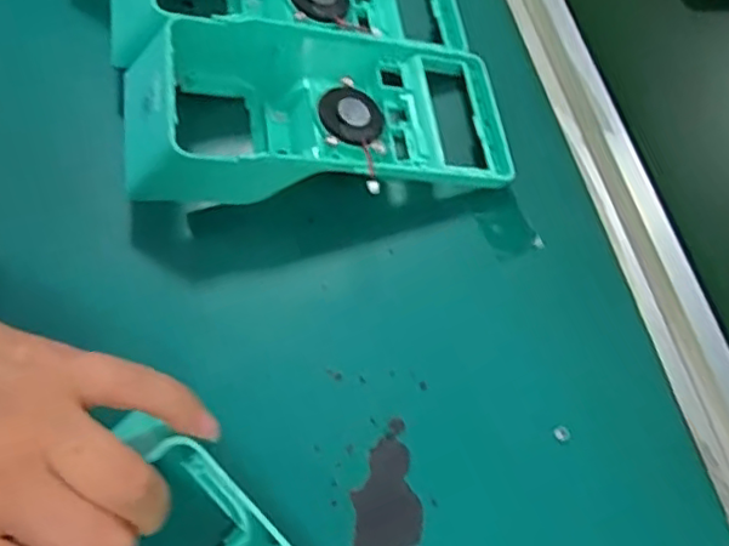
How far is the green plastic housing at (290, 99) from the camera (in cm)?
33.6
